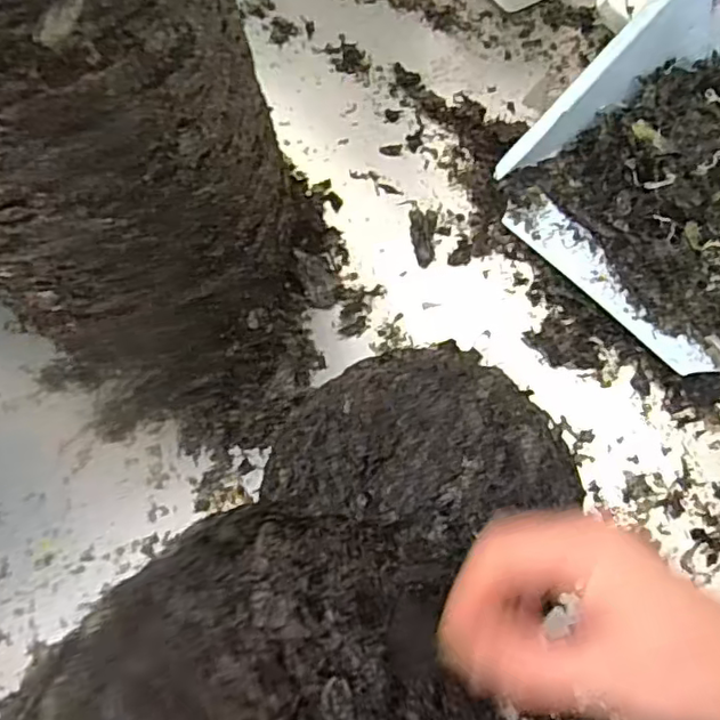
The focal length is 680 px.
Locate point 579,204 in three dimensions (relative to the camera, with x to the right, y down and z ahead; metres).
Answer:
(0.174, -0.124, 0.512)

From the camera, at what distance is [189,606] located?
0.25 metres

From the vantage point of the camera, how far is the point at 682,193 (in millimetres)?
481

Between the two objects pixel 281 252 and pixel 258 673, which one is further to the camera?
pixel 281 252

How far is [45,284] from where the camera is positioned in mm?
381

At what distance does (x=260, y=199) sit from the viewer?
16.75 inches

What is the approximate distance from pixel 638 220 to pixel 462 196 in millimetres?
141

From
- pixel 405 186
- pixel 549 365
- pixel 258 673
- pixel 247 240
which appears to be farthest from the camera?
pixel 405 186

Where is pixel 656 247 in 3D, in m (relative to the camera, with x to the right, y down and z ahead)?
(0.224, -0.086, 0.480)

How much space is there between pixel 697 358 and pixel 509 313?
0.14 meters

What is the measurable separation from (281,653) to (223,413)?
0.24 m

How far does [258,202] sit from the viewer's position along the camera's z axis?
42.2 centimetres

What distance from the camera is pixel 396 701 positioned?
289 millimetres

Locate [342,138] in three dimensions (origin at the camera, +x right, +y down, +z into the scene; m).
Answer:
(-0.013, -0.188, 0.567)

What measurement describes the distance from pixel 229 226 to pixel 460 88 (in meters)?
0.28

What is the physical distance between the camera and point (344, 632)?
0.949 feet

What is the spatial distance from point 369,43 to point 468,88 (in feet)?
0.33

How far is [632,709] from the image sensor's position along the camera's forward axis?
24.7cm

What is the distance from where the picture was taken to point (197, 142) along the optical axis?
12.81 inches

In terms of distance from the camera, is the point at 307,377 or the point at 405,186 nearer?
the point at 307,377

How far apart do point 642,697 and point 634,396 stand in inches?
9.98

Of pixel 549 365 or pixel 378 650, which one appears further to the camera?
pixel 549 365

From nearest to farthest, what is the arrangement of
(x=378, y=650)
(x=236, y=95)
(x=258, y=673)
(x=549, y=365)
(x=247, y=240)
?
(x=258, y=673)
(x=378, y=650)
(x=236, y=95)
(x=247, y=240)
(x=549, y=365)
